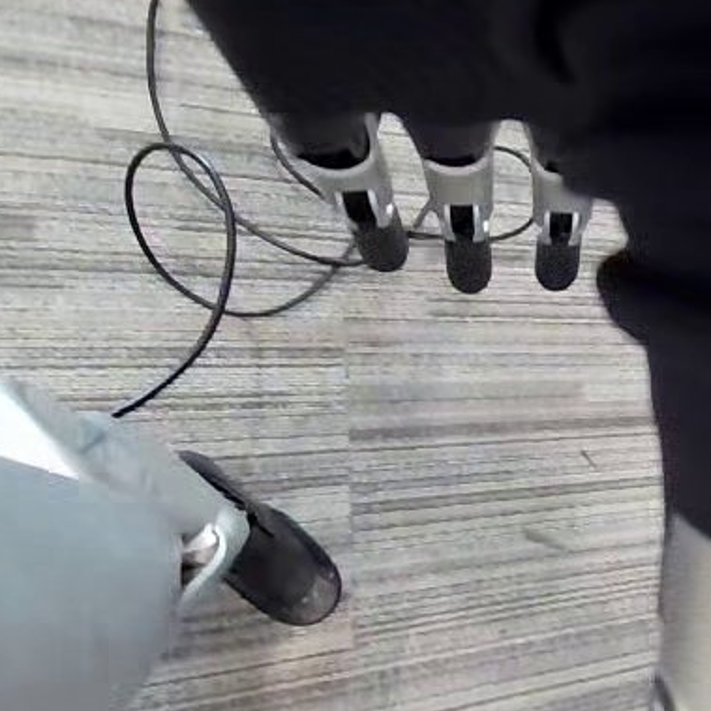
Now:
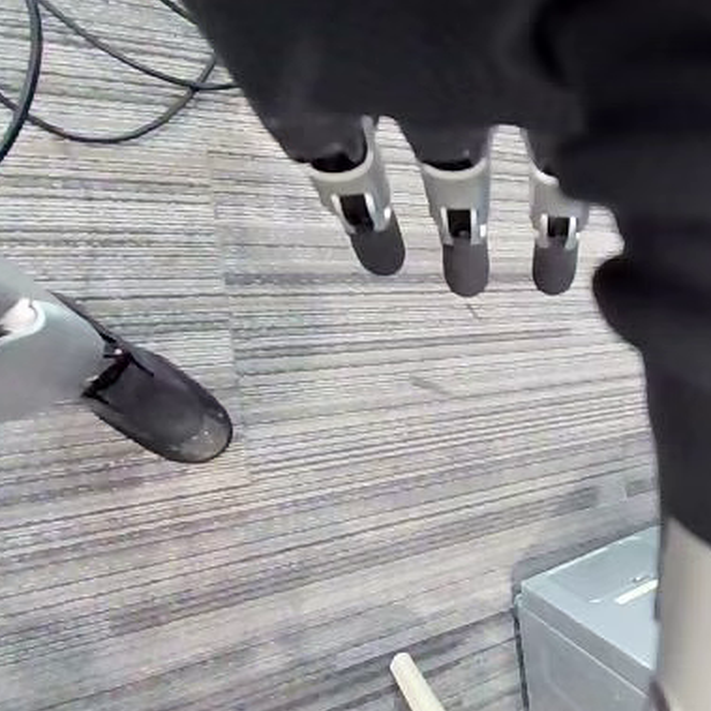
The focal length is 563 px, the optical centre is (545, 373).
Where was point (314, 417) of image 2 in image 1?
[422, 574]
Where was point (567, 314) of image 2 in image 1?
hidden
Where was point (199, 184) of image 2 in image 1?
[335, 348]
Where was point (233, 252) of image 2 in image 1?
[359, 409]
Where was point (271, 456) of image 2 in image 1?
[376, 617]
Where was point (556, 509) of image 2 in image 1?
hidden
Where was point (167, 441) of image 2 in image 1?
[279, 602]
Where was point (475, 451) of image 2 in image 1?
[590, 614]
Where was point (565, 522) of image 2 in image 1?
hidden
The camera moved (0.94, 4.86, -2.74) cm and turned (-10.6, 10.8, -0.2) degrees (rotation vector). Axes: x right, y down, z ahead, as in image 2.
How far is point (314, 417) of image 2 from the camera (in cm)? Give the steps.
In image 1: (422, 574)
Lens distortion: small
Without the rotation = (422, 574) rotated by (10.6, -10.8, 0.2) degrees = (313, 470)
Parallax in y = 470 - 417 = 53 px
Pixels from centre = 470 - 373 = 97 px
Depth = (focal length * move down - pixels from centre * move ahead) / parallax = (563 * 4.86 - 97 * (-2.74)) / 53 = (2736.18 - (-265.78)) / 53 = 3001.96 / 53 = 56.6 cm
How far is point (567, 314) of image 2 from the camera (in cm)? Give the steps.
In image 1: hidden, so can't triangulate
Depth: about 71.1 cm
